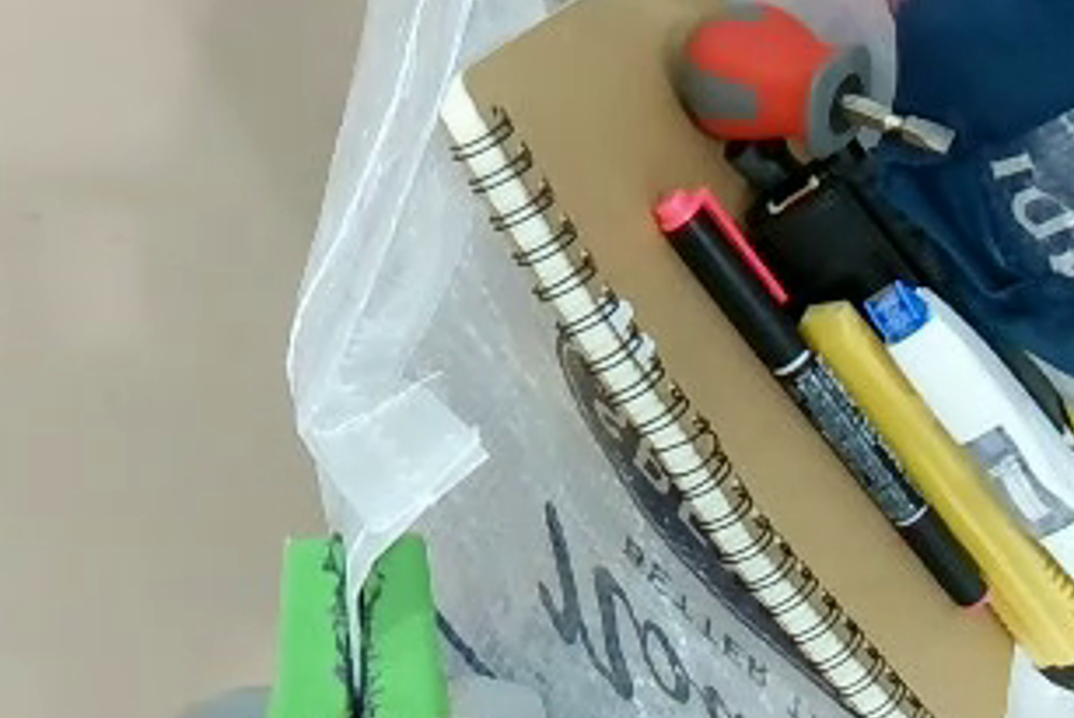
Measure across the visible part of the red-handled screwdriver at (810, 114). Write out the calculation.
True size ≈ 2.5 cm
Opposite edges: (802, 154), (827, 44)
Size in pixels = √((827 - 802)² + (154 - 44)²) = 113 px
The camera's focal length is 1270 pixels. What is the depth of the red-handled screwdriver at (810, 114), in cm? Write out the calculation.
Depth = focal length × true size / size in pixels = 1270 × 2.5 / 113 = 28.1 cm
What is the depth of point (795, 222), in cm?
27.0
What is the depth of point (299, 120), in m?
0.35
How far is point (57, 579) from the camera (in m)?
0.35
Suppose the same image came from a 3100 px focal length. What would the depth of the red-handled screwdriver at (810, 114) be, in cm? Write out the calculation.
Depth = focal length × true size / size in pixels = 3100 × 2.5 / 113 = 68.6 cm
